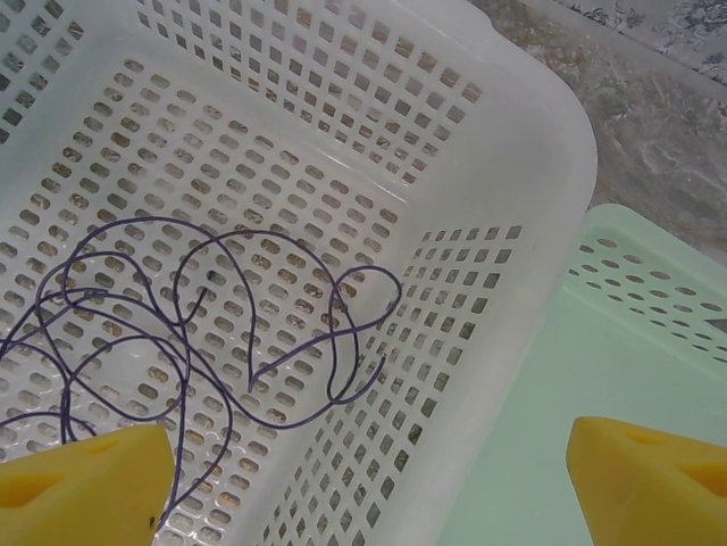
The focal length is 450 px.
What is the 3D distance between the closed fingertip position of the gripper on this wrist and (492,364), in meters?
0.068

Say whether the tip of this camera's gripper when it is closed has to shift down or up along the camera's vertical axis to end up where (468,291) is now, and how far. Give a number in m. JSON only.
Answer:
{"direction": "up", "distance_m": 0.028}

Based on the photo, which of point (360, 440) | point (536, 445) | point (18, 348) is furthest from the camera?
point (536, 445)

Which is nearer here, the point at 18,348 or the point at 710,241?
the point at 18,348

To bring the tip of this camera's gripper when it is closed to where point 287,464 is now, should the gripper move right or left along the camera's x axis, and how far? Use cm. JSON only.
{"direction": "left", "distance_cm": 4.1}

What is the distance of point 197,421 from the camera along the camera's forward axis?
0.225 m

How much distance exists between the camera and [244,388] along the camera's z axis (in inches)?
9.05

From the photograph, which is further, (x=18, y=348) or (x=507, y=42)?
(x=18, y=348)

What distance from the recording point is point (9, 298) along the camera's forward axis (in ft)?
0.711

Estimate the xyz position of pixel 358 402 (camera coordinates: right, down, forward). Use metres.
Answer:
(-0.003, 0.059, 0.203)

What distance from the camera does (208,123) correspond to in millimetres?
236

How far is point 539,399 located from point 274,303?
161 millimetres

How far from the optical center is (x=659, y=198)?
11.09 inches

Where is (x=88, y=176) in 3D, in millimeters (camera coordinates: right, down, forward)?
(-142, -50, 226)

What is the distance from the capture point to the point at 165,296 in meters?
0.228

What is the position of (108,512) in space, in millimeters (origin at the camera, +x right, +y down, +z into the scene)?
(-43, 40, 73)

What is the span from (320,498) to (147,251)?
14.7 cm

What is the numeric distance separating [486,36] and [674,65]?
0.746 feet

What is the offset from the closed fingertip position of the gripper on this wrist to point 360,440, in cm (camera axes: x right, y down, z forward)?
(-0.3, 3.4, 9.0)

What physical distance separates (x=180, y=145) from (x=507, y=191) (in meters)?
0.168

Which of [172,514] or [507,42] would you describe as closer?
[507,42]

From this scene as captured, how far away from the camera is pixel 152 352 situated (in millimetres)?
224

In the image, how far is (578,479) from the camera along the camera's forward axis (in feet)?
0.299

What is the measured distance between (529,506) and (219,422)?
180mm

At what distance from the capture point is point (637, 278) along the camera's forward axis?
0.212 meters

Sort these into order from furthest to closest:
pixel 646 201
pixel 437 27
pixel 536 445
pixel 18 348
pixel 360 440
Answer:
pixel 646 201 → pixel 536 445 → pixel 18 348 → pixel 360 440 → pixel 437 27

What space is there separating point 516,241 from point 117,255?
0.192m
